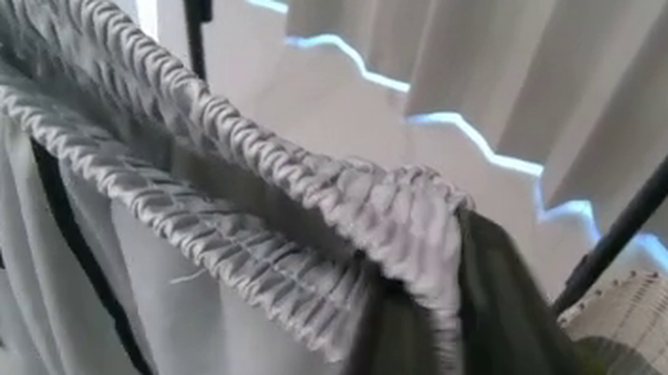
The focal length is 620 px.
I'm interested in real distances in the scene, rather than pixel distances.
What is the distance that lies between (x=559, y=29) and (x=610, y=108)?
19.5 cm

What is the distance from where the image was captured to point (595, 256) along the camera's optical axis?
0.72 metres

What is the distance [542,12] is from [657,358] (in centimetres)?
74.4

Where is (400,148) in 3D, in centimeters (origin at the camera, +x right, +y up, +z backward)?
(16.8, 9.5, -154.6)

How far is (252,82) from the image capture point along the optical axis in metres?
1.64

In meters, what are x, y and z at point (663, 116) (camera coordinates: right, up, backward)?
(0.662, 0.144, -1.194)

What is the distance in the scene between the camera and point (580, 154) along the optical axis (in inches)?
52.77

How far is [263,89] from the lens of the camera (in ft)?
5.34

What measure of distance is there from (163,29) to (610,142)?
1174mm

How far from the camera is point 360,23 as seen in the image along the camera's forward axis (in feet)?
5.41

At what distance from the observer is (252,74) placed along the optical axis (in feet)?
5.43

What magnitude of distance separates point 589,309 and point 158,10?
4.711 feet

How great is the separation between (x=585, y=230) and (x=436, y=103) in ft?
1.61

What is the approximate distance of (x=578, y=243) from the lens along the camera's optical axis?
1.41m

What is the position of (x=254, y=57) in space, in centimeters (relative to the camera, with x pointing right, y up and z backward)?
(-20.6, 34.0, -169.8)

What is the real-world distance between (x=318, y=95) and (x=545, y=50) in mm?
591

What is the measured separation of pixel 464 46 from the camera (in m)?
1.46

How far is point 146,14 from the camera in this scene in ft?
5.75
